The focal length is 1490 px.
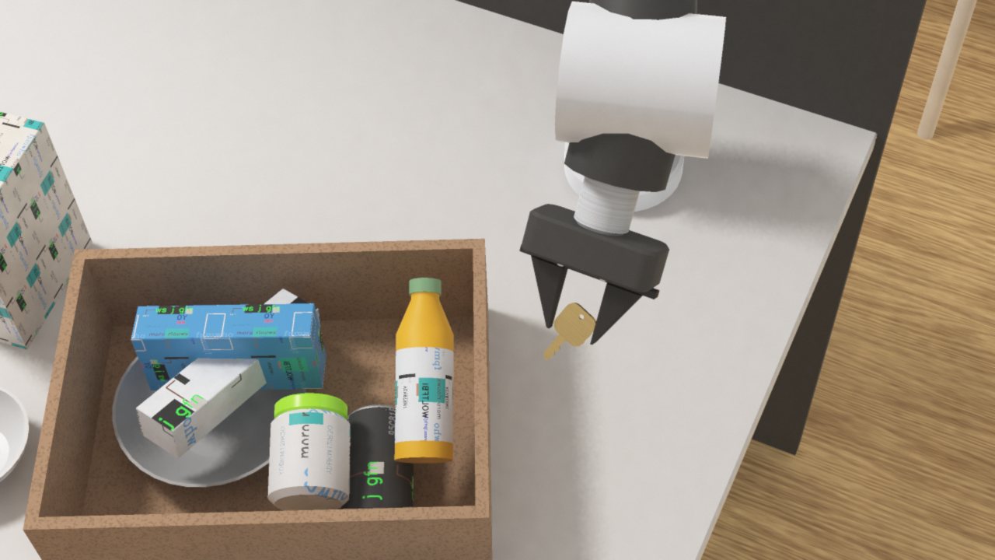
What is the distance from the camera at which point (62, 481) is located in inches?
53.49

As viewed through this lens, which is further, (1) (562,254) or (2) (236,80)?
(2) (236,80)

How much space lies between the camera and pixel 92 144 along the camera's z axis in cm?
169.5

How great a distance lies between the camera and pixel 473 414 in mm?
1472

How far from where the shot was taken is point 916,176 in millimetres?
2583

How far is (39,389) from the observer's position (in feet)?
4.937

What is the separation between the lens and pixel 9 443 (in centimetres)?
146.2

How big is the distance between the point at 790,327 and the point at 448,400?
0.386 m

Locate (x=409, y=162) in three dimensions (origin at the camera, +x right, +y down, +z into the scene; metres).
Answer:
(-0.098, -0.131, 1.668)

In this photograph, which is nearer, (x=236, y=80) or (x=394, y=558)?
(x=394, y=558)

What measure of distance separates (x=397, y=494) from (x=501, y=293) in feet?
0.944

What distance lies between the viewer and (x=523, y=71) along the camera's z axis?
174.5cm

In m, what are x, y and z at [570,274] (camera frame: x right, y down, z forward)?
(0.077, -0.005, 1.573)

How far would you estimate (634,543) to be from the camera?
1.391m

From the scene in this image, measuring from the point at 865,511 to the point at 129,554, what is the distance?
1248 millimetres

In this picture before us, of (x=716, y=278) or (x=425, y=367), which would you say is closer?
(x=425, y=367)

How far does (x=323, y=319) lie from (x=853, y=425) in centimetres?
106.6
